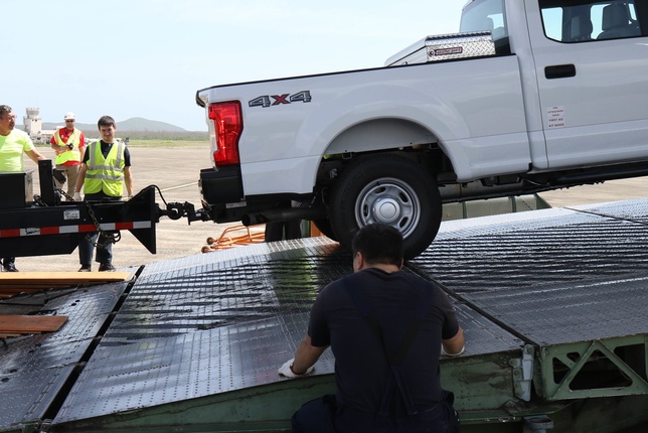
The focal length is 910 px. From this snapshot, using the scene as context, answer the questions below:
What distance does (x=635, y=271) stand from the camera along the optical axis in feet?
18.2

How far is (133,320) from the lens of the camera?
226 inches

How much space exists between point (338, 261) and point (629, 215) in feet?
10.1

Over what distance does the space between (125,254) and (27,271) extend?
1.97 m

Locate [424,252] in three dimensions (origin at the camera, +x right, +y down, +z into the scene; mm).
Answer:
(740, 265, 6806)

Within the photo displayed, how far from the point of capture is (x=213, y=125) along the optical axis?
588 centimetres

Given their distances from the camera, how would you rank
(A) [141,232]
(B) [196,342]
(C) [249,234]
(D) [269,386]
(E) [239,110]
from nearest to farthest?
(D) [269,386], (B) [196,342], (E) [239,110], (A) [141,232], (C) [249,234]

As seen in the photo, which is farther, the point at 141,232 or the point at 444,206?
the point at 444,206

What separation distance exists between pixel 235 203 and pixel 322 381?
7.49ft

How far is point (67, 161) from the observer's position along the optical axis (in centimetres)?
1071

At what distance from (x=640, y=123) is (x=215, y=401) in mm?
3857

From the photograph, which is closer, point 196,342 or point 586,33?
point 196,342

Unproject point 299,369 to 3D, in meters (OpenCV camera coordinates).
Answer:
(-0.11, 0.65, 3.89)

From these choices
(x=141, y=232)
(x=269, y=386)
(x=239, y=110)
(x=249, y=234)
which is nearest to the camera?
(x=269, y=386)

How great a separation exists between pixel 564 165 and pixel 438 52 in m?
1.15

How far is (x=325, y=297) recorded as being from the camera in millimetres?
3657

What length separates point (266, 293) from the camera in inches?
234

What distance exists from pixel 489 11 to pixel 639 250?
2026mm

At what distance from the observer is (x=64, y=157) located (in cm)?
1067

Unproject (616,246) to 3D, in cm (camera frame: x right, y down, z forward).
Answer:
(208, 21, 661)

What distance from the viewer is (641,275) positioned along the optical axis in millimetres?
5343

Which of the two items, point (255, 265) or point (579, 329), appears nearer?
point (579, 329)

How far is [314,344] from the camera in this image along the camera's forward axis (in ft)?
12.4
